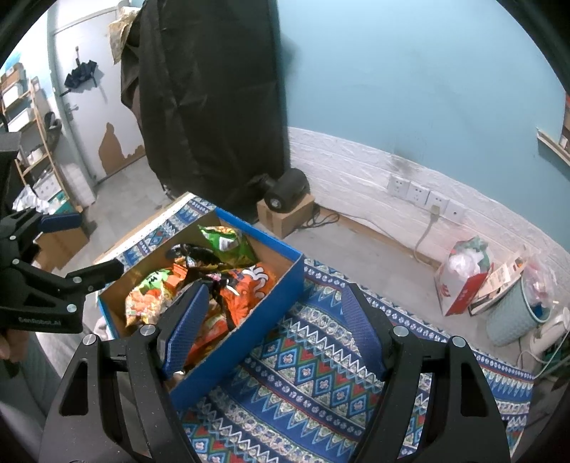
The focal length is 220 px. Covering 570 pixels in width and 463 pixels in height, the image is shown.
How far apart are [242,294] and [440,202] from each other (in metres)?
0.775

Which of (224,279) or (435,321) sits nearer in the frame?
(224,279)

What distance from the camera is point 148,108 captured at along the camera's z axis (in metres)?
0.609

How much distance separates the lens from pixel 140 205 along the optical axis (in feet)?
4.492

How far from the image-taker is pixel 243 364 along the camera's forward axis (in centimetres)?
30.3

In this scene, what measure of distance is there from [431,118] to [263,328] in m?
0.759

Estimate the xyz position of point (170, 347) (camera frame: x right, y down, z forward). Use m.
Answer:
(-0.039, 0.043, 0.066)

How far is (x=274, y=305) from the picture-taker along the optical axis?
0.311 m

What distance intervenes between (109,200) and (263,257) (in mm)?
1817

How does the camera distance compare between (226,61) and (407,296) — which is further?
(407,296)

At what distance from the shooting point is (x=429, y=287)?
2.416 feet

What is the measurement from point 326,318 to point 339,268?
1.826 ft

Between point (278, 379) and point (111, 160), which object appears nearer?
point (278, 379)

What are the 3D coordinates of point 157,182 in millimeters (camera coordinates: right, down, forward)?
(-954, -394, 1574)

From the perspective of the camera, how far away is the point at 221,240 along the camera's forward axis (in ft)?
1.157

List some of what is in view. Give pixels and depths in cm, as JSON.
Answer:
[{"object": "patterned cloth", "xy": [314, 374], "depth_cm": 28.1}]

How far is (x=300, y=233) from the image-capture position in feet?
3.388

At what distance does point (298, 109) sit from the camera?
33.27 inches
